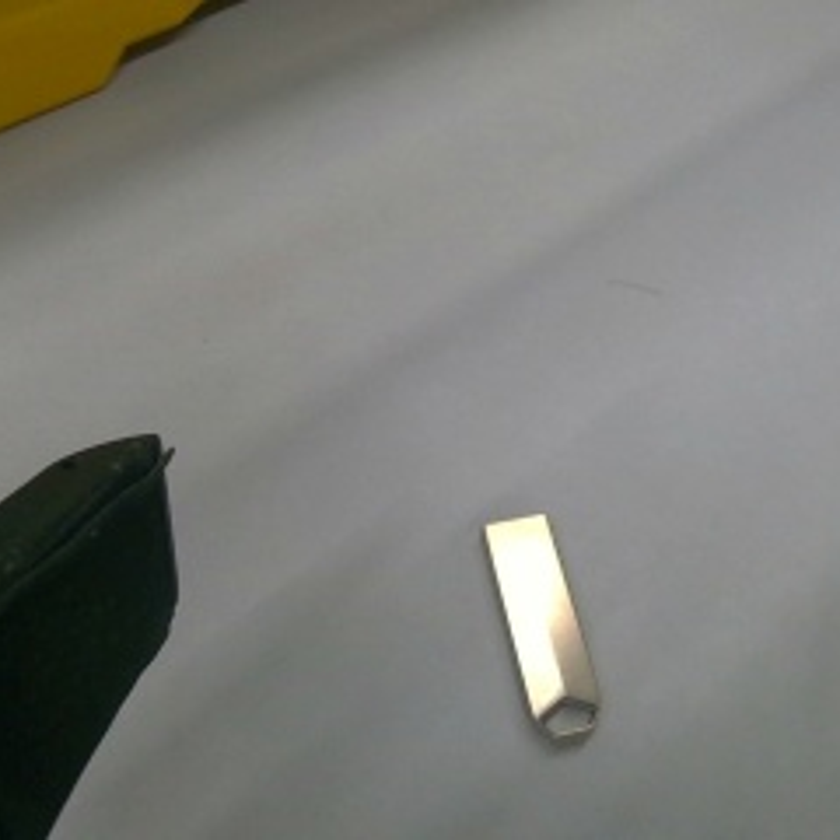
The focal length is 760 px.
Give an estimate of the overall length of the small metal strip.
A) 8 millimeters B) 38 millimeters C) 18 millimeters
Answer: B
Planning a pinch grasp on the small metal strip: how wide is it?
Answer: 13 millimeters
